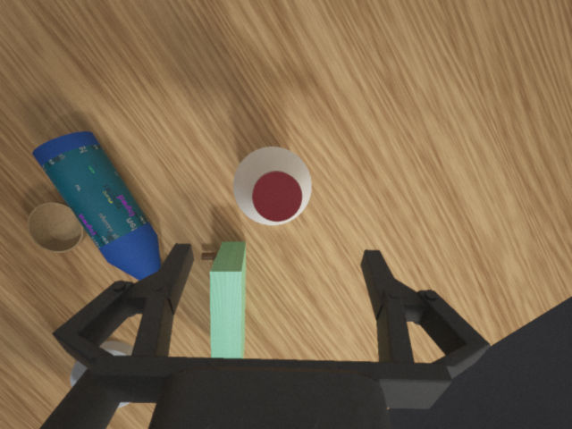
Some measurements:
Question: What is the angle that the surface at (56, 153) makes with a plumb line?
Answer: roughly 82°

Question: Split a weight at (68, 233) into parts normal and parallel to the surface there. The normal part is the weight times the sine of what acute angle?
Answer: roughly 90°

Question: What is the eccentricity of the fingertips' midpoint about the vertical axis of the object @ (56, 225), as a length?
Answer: roughly 24.0 centimeters

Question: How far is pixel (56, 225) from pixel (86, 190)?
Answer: roughly 9.7 centimeters

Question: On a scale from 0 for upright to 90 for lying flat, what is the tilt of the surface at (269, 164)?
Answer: roughly 25°

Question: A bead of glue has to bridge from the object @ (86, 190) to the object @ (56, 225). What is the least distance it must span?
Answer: roughly 0.6 centimeters

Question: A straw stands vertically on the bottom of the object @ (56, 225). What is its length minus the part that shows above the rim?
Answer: roughly 1.9 centimeters

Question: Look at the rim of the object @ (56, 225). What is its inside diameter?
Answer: roughly 5.5 centimeters

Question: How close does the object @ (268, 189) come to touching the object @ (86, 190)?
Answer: roughly 11.6 centimeters

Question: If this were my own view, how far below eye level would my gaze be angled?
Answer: roughly 77°

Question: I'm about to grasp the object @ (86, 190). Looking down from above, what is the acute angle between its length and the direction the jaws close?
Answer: roughly 61°

